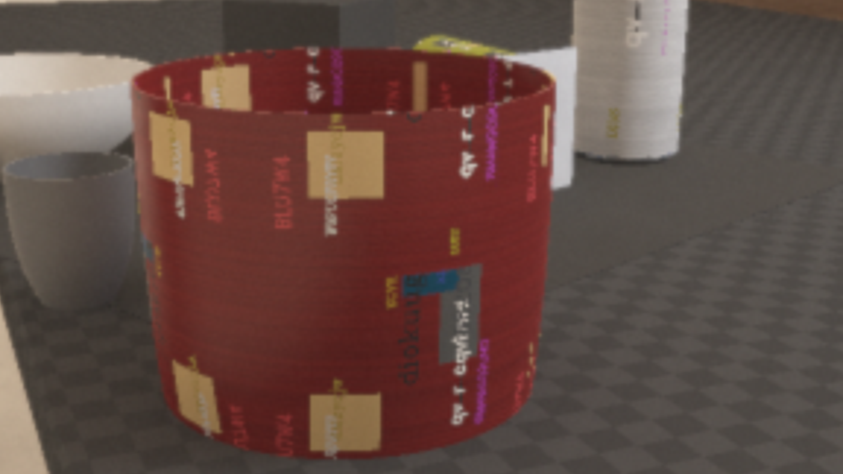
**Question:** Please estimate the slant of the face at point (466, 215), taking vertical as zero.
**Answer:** about 1°

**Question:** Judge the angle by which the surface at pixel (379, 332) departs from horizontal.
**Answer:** about 87°

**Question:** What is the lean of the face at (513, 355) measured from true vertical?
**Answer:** about 5°

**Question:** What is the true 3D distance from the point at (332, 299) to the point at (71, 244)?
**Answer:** about 16 cm

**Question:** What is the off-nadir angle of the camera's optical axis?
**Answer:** about 73°

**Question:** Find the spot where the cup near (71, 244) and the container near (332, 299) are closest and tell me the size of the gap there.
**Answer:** about 5 cm

